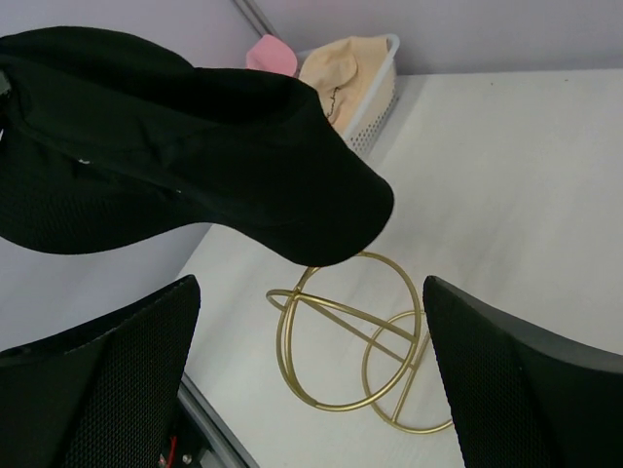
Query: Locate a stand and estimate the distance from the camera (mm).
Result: (378, 346), 501 millimetres
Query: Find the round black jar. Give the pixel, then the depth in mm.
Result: I don't see any round black jar in this image.
